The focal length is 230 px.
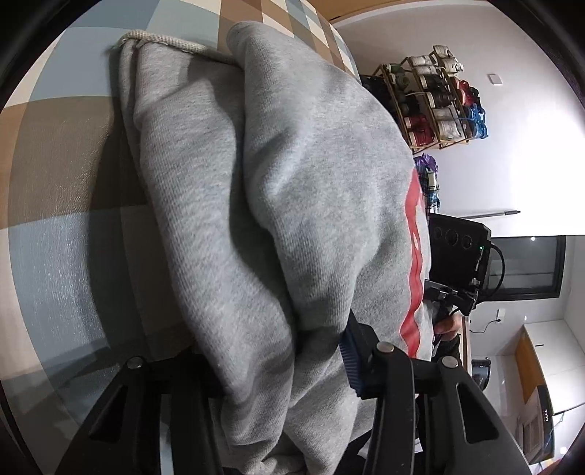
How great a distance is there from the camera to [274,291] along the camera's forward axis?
0.102 metres

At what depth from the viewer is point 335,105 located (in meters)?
0.121

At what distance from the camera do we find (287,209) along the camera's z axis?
0.304ft

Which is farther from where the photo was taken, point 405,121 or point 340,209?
point 405,121

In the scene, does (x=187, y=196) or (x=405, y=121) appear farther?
(x=405, y=121)

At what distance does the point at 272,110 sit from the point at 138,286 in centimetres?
10.7

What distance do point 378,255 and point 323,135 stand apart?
7.6 cm

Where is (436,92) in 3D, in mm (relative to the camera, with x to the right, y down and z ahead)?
(827, -887, 853)

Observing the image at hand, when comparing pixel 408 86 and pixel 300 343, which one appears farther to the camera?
pixel 408 86

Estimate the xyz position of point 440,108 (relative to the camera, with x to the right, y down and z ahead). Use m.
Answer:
(0.856, -0.803, 0.896)

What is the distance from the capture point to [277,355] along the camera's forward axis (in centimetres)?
10.0

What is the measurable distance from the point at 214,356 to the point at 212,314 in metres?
0.017

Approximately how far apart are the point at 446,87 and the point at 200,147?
1.456 metres

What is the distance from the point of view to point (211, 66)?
0.324 feet

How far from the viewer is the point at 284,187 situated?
3.67 inches

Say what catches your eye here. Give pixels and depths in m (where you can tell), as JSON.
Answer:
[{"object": "folded grey sweatshirt", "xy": [293, 205], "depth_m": 0.094}, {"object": "shoe rack", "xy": [431, 99], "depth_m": 0.891}, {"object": "cream drawstring", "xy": [165, 40]}, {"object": "checked bed cover", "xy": [55, 154]}]

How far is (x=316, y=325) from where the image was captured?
0.338ft

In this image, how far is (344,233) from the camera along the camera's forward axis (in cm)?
10.7
